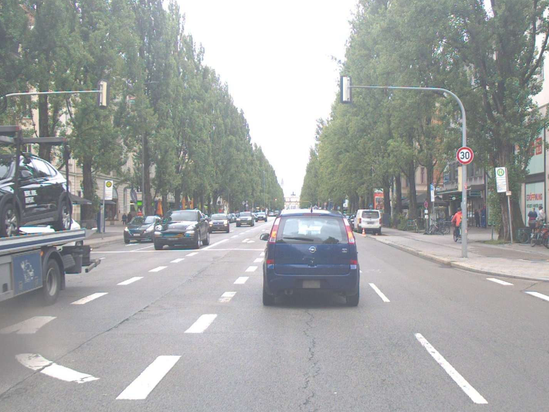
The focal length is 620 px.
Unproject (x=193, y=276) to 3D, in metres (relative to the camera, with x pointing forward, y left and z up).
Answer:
(15.87, 2.02, -1.70)

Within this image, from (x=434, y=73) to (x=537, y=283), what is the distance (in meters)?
19.2

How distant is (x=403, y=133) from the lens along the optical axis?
48427 millimetres

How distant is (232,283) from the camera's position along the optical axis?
14.0 metres

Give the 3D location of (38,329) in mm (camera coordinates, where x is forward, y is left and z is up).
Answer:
(8810, 3239, -1620)

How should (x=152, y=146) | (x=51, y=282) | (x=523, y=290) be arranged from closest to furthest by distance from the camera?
(x=51, y=282), (x=523, y=290), (x=152, y=146)

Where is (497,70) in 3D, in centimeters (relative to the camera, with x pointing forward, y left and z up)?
(3021, -1101, 638)

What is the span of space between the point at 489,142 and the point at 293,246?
2462cm

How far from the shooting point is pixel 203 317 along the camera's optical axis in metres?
9.60

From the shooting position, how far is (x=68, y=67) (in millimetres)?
40503

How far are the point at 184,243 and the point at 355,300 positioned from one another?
18.0 m

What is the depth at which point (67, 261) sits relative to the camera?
468 inches

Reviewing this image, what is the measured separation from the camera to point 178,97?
7879 cm

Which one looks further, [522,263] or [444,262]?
[444,262]

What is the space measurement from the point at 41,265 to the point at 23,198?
118cm

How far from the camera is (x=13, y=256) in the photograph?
993 cm

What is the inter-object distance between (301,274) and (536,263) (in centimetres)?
1201

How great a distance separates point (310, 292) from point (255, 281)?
4809mm

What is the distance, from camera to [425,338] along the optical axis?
7.81m

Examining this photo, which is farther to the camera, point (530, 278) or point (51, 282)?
point (530, 278)

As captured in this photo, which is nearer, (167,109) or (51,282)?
(51,282)

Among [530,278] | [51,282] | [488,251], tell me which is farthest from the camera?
[488,251]

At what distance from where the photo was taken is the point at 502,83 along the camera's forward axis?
30.3 m
